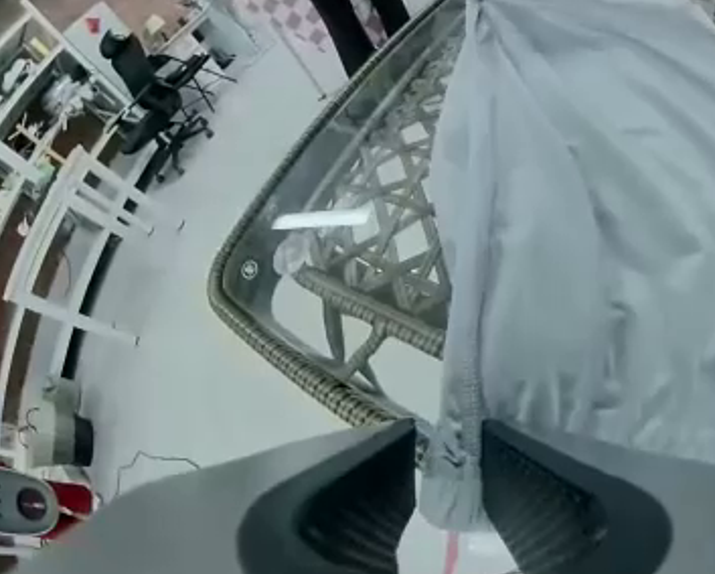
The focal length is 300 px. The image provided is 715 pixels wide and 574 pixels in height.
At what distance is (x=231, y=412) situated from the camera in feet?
3.810

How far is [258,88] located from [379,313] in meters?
2.999

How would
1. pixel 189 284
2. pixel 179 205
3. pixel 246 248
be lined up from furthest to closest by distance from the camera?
pixel 179 205 → pixel 189 284 → pixel 246 248

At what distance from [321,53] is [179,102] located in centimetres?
160.0

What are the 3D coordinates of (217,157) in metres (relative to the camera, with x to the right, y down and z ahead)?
(-1.054, -0.918, 2.137)

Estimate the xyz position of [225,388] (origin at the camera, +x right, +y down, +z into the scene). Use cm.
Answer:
(-54.2, 40.4, 122.5)

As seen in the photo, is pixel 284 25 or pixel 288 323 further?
pixel 284 25

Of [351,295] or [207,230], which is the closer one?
[351,295]

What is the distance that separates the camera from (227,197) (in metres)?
1.797

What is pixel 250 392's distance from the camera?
3.795ft

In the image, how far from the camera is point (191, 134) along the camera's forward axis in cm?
245.8

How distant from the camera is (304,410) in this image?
1.004 metres

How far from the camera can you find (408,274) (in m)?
0.182

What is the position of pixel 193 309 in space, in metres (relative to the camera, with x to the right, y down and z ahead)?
(-0.831, 0.114, 1.533)

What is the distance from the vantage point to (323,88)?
167.3 centimetres

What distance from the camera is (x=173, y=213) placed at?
2.117 meters

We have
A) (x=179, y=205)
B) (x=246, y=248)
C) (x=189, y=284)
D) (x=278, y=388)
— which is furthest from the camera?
(x=179, y=205)

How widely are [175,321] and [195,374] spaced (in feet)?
1.252

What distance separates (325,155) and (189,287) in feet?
5.350

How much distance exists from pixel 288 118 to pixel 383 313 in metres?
2.073

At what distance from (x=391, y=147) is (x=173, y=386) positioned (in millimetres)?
1598

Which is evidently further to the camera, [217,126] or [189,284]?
[217,126]

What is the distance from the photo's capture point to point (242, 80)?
9.171ft
